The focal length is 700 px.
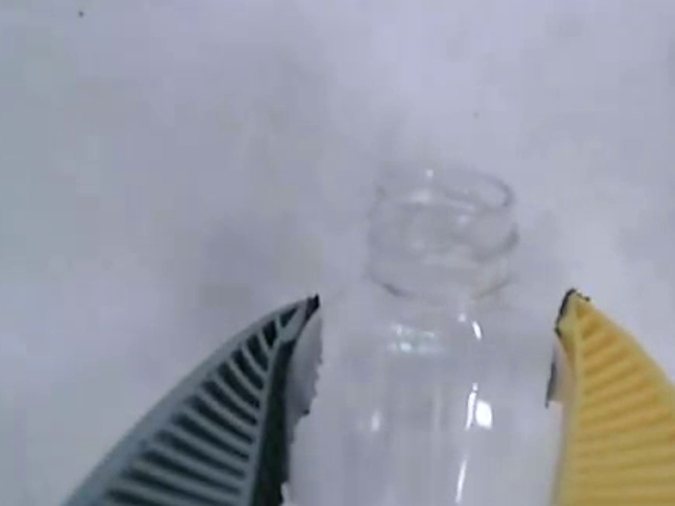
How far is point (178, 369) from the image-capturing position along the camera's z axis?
0.557ft

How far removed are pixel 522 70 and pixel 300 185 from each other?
5.7 centimetres

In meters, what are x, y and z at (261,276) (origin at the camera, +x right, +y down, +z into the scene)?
(-0.017, 0.005, 0.164)

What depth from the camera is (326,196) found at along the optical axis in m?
0.161

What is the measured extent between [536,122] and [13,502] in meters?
0.153

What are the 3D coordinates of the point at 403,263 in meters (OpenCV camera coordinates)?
(0.014, 0.002, 0.146)

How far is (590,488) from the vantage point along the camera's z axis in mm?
90

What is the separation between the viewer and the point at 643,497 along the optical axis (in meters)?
0.087

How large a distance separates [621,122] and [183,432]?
4.45 inches

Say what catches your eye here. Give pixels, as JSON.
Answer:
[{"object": "clear plastic bottle", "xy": [428, 441]}]

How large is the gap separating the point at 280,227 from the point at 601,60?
0.269 ft

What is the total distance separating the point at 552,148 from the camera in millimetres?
154

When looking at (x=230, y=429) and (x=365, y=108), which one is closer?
(x=230, y=429)

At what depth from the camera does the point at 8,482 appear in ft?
0.584

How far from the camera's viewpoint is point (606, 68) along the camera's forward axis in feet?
0.492

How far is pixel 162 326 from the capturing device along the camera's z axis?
0.168 metres

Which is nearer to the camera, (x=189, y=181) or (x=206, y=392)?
(x=206, y=392)
